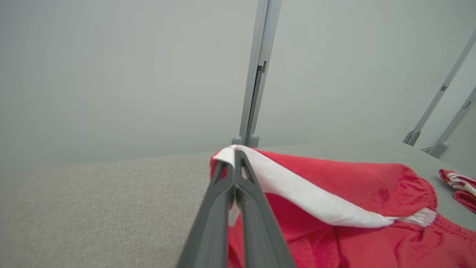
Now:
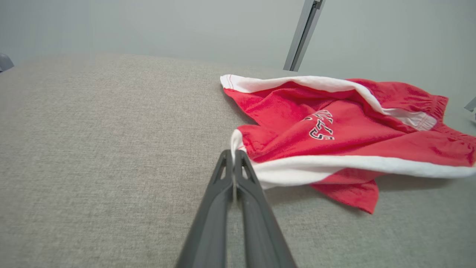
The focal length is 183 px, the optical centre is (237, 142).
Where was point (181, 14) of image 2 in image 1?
[114, 93]
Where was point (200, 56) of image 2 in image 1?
[143, 131]
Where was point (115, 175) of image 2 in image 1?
out of view
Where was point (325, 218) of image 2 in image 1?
out of view
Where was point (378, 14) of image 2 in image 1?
[320, 70]
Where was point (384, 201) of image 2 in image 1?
out of view
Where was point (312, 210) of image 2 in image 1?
out of view
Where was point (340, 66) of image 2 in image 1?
[294, 119]
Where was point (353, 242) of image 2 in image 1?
out of view
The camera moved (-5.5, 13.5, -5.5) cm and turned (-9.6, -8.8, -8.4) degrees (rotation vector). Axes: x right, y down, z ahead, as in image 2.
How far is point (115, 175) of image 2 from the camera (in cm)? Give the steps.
Same point in image 1: out of view, so can't triangulate
Depth ~ 14.4 cm
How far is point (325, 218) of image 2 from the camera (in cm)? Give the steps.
Same point in image 1: out of view, so can't triangulate
Depth ~ 14.6 cm
